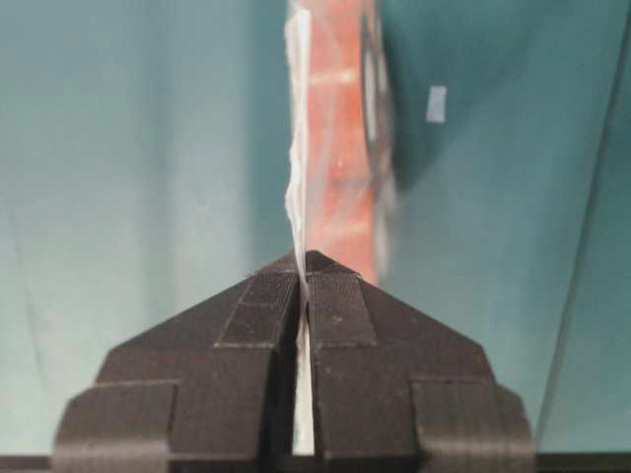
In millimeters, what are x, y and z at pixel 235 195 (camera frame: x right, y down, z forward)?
(-43, -29, 364)

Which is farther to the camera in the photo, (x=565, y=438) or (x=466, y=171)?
(x=565, y=438)

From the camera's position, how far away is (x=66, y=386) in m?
0.436

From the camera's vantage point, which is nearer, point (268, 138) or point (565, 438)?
point (268, 138)

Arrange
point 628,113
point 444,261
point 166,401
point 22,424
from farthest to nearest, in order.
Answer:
1. point 22,424
2. point 444,261
3. point 628,113
4. point 166,401

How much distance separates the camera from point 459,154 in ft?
1.117

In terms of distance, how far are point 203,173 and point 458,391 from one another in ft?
0.978

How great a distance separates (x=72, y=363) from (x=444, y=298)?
0.247 m

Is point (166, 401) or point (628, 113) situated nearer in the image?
point (166, 401)

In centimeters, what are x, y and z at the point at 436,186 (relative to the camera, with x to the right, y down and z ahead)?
(6.8, -3.2, 35.0)

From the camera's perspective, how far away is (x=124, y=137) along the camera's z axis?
0.356 metres

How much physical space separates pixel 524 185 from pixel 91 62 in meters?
0.240

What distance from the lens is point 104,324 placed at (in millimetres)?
411

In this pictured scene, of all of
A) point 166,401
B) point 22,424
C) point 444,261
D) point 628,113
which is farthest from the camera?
point 22,424

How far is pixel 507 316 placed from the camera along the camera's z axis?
0.378m

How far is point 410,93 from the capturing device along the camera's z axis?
1.082 feet

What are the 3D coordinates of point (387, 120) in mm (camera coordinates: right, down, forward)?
(40, -66, 337)

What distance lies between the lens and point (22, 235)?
1.277 ft

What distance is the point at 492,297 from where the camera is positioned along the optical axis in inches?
14.71

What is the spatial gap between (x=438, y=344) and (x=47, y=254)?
352mm

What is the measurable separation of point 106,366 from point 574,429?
1.275 ft

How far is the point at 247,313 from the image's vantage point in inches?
4.22

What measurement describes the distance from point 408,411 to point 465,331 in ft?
1.050
